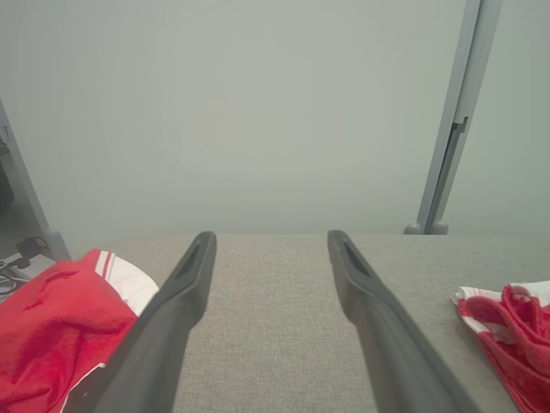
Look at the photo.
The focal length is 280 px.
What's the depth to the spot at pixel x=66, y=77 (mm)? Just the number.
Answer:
576
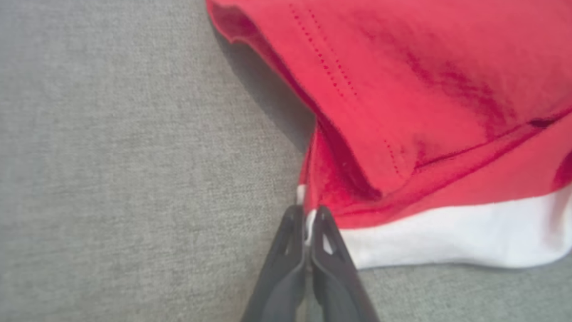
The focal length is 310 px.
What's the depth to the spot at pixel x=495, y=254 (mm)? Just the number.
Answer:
107
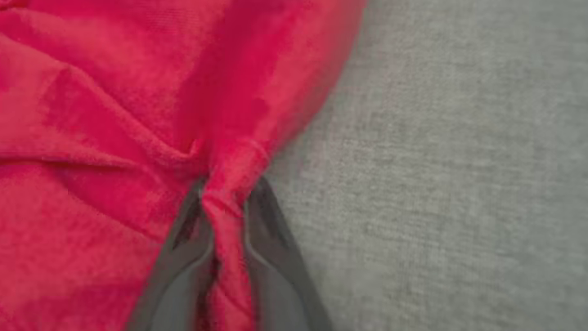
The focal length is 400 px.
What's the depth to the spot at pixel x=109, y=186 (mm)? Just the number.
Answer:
94
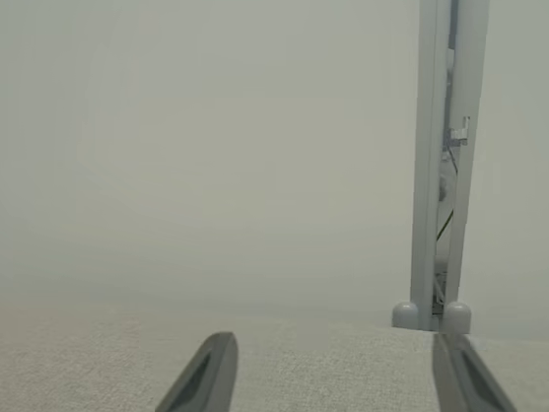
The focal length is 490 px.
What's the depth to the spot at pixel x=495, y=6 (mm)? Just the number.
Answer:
566
